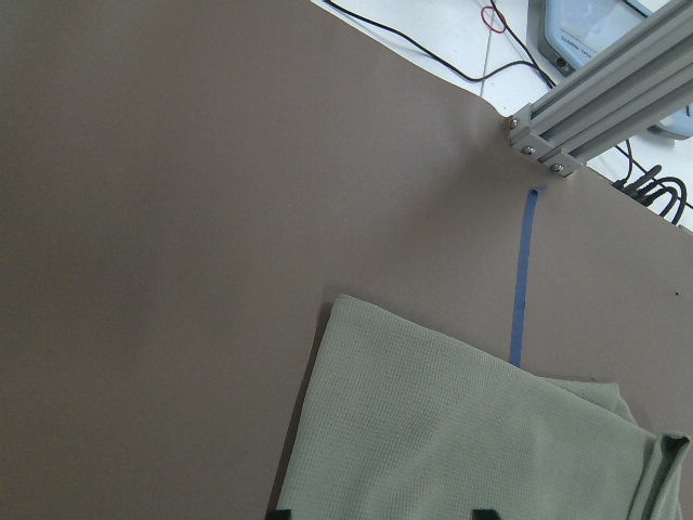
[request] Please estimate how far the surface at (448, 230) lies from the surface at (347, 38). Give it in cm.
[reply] 16.4
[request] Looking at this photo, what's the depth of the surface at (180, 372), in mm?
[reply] 256
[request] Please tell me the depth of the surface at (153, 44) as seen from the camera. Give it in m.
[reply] 0.306
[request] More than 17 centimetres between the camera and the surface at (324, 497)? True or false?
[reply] True
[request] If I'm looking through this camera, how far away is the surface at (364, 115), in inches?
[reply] 14.3
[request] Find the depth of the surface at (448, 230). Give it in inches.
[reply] 14.4
